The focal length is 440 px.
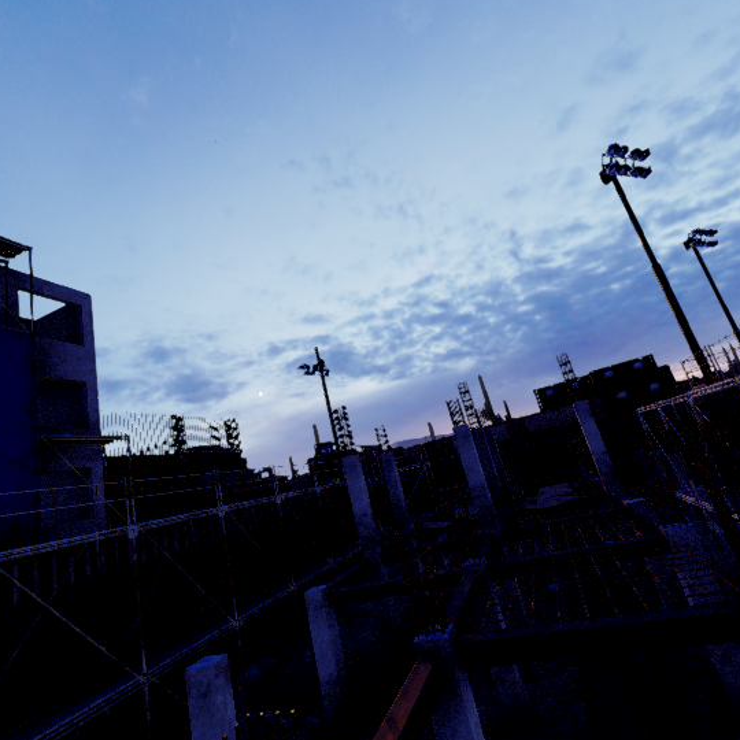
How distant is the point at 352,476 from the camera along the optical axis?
19019mm

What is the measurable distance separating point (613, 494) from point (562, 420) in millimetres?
26021

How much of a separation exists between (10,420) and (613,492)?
2390cm

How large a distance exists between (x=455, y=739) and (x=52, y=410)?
22.6 m

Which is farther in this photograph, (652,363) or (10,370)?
(652,363)

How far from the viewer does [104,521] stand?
19.3 meters

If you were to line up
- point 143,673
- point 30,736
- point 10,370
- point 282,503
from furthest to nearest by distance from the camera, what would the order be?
point 282,503, point 10,370, point 143,673, point 30,736

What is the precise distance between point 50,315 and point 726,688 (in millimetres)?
29496

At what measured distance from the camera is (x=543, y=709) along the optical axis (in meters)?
12.2

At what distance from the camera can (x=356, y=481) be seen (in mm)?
18922

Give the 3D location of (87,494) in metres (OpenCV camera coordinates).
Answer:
(-12.85, 5.61, 19.80)

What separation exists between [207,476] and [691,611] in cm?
2000

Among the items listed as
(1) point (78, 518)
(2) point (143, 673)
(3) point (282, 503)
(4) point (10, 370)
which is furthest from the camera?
(3) point (282, 503)

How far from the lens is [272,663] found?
17.5m

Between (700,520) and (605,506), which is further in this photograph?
(700,520)

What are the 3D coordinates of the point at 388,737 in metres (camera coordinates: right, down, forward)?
(0.21, 4.30, 5.30)

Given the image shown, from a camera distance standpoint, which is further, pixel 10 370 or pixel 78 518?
pixel 78 518

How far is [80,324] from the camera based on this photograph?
832 inches

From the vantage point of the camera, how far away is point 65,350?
780 inches

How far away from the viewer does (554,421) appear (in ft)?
151

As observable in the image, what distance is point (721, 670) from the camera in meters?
10.1

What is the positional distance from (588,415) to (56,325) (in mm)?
26852

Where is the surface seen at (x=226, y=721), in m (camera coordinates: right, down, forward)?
(-2.88, 7.04, 8.98)
